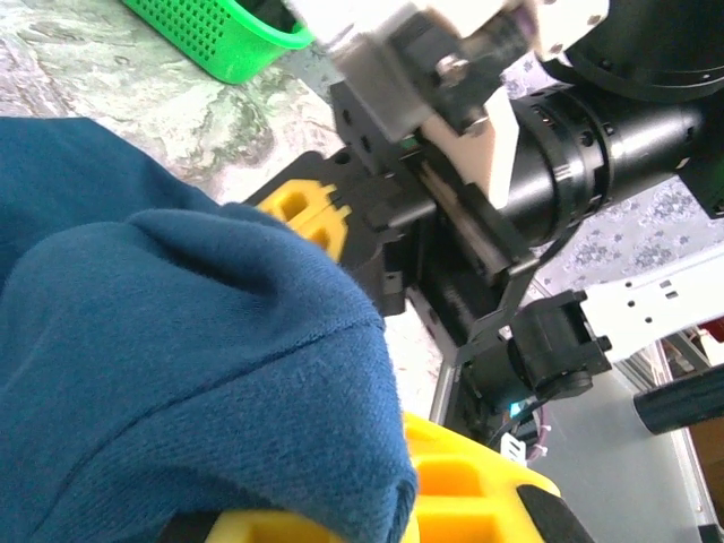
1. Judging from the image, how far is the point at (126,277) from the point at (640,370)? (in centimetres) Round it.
98 cm
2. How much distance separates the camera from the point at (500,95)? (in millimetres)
113 mm
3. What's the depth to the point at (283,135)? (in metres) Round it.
0.52 m
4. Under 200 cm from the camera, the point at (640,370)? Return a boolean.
true
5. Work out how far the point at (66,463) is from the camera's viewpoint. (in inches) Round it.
3 in
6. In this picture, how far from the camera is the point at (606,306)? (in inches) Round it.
15 in
